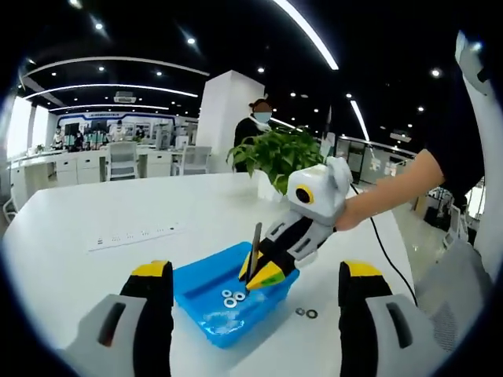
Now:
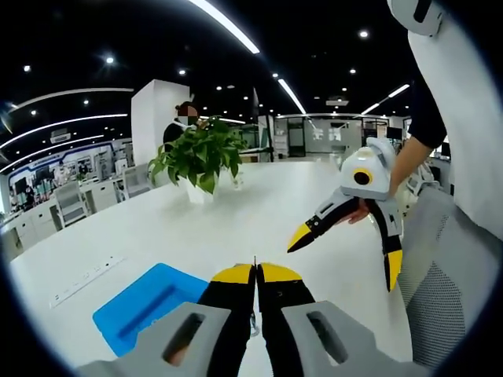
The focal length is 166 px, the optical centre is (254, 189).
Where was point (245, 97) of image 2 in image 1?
[316, 110]
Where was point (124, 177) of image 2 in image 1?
[184, 153]
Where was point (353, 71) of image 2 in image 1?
[421, 108]
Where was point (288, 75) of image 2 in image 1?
[361, 99]
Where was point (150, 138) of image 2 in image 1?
[217, 124]
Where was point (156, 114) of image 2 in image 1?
[227, 103]
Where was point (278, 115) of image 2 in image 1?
[342, 136]
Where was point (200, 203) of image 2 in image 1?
[268, 200]
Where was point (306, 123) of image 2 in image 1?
[367, 151]
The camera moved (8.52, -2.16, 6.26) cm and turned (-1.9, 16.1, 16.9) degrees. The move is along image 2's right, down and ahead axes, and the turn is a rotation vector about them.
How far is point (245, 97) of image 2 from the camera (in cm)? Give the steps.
In image 1: (316, 110)
Lens distortion: too large to triangulate
Depth by eye: about 460.7 cm
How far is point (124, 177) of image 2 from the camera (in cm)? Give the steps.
In image 1: (184, 153)
Lens distortion: too large to triangulate
Depth by eye: about 182.0 cm
